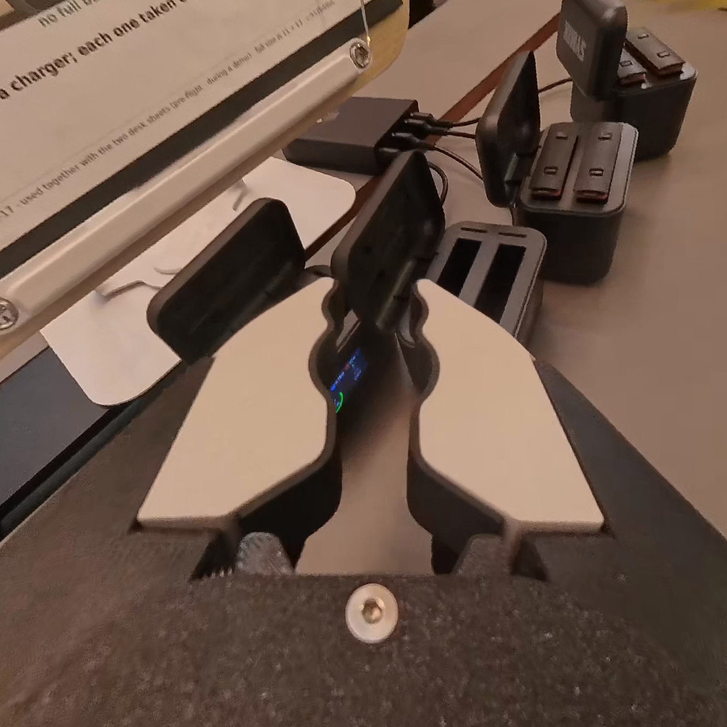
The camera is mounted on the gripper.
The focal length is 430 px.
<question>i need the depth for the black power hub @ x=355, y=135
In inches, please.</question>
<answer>12.3 in</answer>
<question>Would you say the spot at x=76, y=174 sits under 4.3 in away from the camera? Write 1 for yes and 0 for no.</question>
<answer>0</answer>
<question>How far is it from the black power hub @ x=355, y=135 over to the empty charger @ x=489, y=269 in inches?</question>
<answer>7.8 in</answer>
